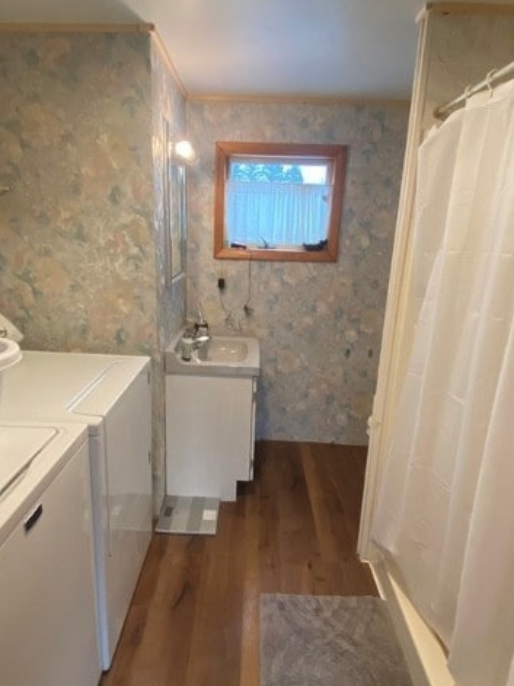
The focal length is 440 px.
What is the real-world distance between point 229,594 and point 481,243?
1.72 m

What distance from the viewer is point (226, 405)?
2.44 metres

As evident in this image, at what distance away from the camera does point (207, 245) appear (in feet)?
9.97

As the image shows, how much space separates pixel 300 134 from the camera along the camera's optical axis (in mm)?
2894

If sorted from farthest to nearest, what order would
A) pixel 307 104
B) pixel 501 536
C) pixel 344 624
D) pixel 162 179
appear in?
pixel 307 104
pixel 162 179
pixel 344 624
pixel 501 536

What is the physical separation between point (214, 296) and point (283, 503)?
145cm

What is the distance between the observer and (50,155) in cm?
191

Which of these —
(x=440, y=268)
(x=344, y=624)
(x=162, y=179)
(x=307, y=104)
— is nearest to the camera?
(x=440, y=268)

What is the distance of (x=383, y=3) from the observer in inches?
64.4

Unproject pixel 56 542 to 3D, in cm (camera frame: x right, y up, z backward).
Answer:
(-51, -51, -108)

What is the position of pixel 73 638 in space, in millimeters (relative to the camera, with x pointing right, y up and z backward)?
(-527, -848, -1209)

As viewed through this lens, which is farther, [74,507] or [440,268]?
[440,268]

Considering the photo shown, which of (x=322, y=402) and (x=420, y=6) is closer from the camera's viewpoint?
(x=420, y=6)

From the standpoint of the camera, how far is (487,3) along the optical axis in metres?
1.63

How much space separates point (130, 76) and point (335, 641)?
8.06 feet

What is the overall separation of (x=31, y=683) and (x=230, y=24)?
2268 millimetres

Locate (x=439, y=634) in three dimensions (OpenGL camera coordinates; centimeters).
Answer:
(61, -99, -149)

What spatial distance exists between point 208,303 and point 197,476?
121cm

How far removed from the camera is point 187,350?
2.47 meters

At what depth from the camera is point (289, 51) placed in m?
2.09

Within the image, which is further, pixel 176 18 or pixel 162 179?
pixel 162 179

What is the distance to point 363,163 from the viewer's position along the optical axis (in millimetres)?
2941

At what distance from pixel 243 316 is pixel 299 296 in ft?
1.36
